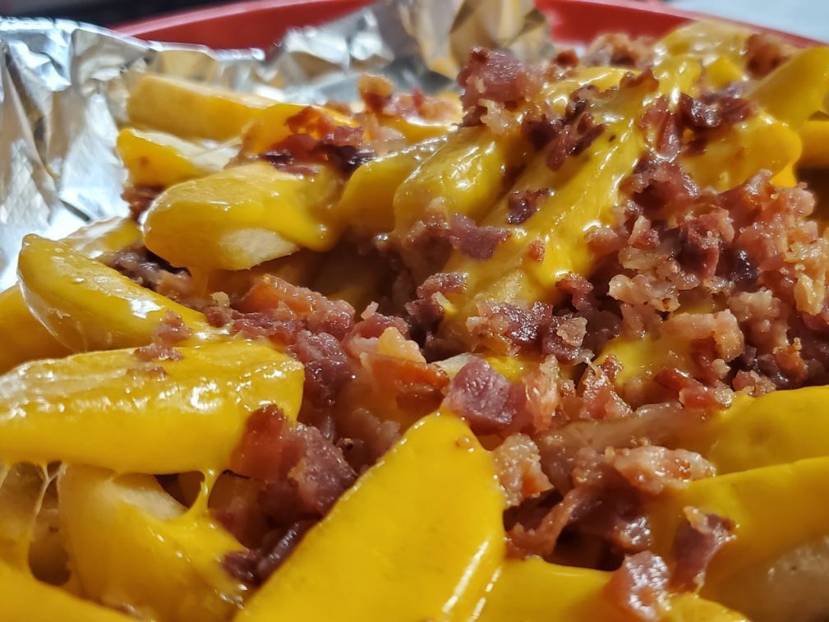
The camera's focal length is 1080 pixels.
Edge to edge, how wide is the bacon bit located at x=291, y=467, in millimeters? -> ~14 mm
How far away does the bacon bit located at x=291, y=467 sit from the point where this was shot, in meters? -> ~0.156 m
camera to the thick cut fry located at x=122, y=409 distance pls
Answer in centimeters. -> ~14.7 cm
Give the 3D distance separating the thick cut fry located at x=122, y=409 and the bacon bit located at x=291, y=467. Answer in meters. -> ~0.024 m
